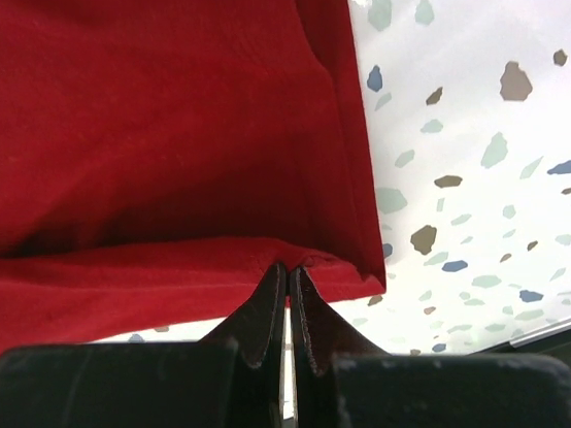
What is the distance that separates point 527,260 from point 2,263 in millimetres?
319

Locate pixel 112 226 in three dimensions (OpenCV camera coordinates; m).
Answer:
(-0.095, 0.007, 0.224)

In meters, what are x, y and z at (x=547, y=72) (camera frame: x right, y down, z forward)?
(0.109, -0.058, 0.165)

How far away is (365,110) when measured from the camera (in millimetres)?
179

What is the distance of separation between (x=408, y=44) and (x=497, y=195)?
10.3cm

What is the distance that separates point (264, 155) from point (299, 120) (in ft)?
0.084

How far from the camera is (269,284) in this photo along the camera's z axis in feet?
0.387

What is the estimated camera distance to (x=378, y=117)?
0.181m

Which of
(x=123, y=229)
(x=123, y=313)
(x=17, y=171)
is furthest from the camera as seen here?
(x=123, y=313)

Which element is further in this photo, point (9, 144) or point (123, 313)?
point (123, 313)

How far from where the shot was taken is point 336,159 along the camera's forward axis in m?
0.191

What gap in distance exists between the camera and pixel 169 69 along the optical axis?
0.161m

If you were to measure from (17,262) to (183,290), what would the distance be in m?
0.096

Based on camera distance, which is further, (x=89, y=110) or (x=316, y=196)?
(x=316, y=196)

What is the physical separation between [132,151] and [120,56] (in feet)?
0.147

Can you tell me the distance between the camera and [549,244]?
24.2 cm

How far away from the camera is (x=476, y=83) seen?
0.555ft

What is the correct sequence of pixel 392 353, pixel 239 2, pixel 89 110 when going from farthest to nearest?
pixel 89 110 → pixel 239 2 → pixel 392 353

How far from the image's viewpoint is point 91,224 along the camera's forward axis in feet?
0.729

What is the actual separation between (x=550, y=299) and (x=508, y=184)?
13.3 centimetres

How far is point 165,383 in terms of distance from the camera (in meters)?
0.032

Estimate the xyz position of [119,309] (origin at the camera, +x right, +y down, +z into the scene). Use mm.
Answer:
(-109, 63, 264)

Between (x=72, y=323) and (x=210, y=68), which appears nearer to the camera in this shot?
(x=210, y=68)
